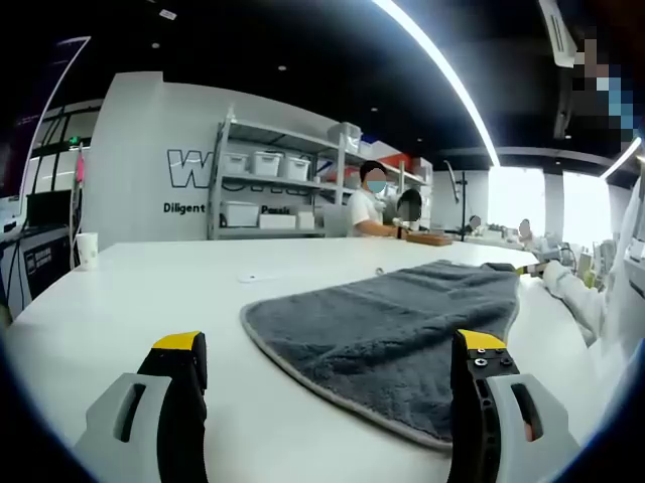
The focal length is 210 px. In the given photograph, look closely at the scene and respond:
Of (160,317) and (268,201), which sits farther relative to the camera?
(268,201)

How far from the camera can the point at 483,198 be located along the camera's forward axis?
504.7 cm

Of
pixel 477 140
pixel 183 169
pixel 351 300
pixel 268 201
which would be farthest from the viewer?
pixel 477 140

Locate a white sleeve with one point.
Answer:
[579, 298]

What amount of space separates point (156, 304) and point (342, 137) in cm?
283.4

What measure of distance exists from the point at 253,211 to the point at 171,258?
1.87 m

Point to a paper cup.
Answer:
(87, 249)

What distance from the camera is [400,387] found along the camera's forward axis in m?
0.13

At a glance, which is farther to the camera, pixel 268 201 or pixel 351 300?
pixel 268 201

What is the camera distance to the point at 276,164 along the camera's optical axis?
6.928 ft

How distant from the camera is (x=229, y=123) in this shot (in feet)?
5.64

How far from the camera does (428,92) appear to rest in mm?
2399

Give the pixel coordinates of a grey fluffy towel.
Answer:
(403, 322)

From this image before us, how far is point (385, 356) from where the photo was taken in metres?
0.17

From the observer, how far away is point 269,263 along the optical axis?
56.8cm

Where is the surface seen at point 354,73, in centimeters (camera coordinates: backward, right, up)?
(-219.0, 37.4, 223.1)

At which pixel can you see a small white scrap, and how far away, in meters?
[252,278], 0.413 meters

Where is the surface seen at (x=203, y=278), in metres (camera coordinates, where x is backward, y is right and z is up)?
(-0.379, -0.251, -0.076)

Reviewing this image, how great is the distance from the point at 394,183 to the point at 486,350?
446.9cm

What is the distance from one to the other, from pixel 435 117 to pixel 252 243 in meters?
4.00

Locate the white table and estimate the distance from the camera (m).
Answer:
(151, 302), 0.230 m

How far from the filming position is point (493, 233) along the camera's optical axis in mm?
2975
